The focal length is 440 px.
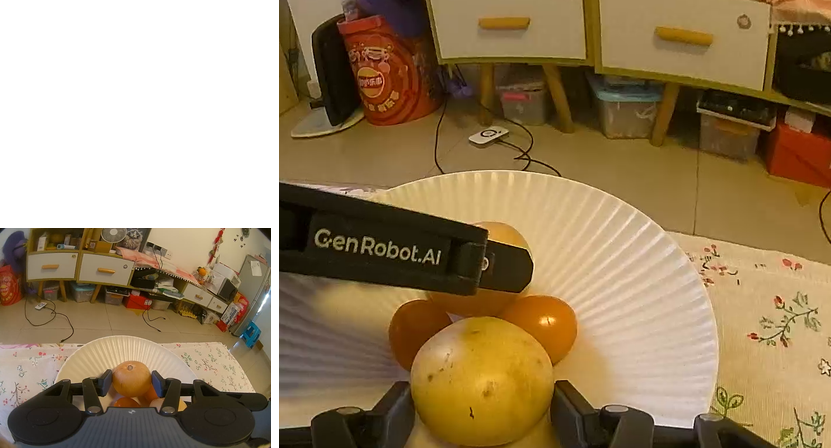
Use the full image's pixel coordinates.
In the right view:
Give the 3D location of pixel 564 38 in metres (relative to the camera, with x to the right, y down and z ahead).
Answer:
(0.035, -0.408, 0.895)

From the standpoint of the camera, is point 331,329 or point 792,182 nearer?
point 331,329

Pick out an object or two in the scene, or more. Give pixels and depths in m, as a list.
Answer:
- yellow speckled fruit (481, 384): 0.110 m
- white fluted paper plate (632, 272): 0.200 m

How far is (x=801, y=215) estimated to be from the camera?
81.9 cm

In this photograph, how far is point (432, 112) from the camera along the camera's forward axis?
4.023ft

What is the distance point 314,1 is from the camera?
1.25m

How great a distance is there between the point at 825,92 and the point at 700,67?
0.28m

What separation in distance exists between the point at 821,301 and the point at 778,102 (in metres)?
0.82

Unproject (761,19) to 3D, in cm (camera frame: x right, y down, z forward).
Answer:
(42.8, -42.0, 73.5)

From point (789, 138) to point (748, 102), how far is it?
0.393 feet

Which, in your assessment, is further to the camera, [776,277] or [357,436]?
[776,277]

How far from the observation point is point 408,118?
1.20 meters

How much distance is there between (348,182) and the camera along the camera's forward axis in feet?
3.18

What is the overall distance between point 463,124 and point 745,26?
74.7 cm

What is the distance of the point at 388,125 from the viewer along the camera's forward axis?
1.19m

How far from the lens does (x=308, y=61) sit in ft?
4.68

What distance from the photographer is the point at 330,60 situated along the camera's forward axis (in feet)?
3.49

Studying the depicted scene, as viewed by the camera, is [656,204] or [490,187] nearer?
[490,187]
